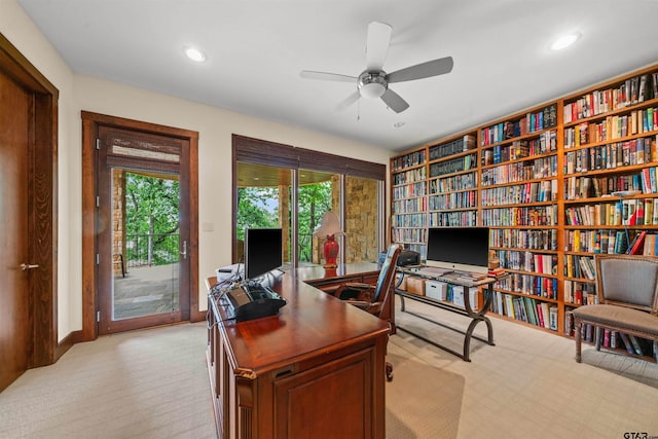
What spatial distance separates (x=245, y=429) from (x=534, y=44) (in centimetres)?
329

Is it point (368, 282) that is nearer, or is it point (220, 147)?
point (368, 282)

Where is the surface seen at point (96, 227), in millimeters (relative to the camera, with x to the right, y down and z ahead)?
(-2535, 90, 2662)

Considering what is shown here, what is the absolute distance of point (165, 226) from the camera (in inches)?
120

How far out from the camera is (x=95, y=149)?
8.72 feet

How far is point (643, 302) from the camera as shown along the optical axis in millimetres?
2209

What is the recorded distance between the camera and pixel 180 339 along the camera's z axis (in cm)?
265

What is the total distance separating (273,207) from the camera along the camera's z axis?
12.9 ft

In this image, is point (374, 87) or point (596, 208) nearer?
point (374, 87)

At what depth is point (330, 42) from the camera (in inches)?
83.3

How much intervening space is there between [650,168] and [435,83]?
218 cm

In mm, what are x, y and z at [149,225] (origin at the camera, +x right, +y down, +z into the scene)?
(-2182, 75, 2975)

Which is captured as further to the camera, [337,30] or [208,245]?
[208,245]

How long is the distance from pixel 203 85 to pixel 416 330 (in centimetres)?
379

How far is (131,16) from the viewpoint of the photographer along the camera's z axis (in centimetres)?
186

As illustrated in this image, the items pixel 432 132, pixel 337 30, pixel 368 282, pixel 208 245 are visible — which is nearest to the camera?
pixel 337 30

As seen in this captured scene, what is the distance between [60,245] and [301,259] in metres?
2.82

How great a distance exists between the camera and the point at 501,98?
9.92 feet

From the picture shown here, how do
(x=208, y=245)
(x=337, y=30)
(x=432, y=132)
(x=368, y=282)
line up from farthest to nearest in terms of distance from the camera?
1. (x=432, y=132)
2. (x=208, y=245)
3. (x=368, y=282)
4. (x=337, y=30)

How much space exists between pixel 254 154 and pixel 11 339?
2.90 meters

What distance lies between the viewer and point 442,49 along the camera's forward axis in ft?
7.16

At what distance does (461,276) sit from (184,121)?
12.1ft

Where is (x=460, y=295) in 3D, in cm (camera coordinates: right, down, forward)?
(192, 111, 357)
